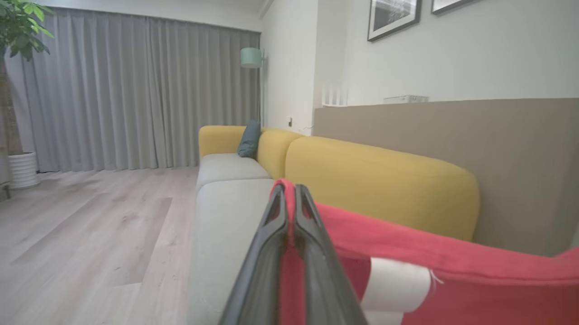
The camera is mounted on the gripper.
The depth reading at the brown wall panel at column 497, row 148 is 67.3 centimetres.
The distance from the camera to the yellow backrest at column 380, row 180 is 75.9 centimetres.
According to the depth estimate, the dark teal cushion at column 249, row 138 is 243.0 centimetres from the camera.
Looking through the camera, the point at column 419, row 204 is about 63.2 centimetres away.
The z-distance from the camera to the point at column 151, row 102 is 313.2 centimetres.
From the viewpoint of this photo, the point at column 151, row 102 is 313.2 centimetres away.
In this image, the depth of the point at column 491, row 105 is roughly 68.4 centimetres.
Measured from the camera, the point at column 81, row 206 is 186.9 centimetres away.
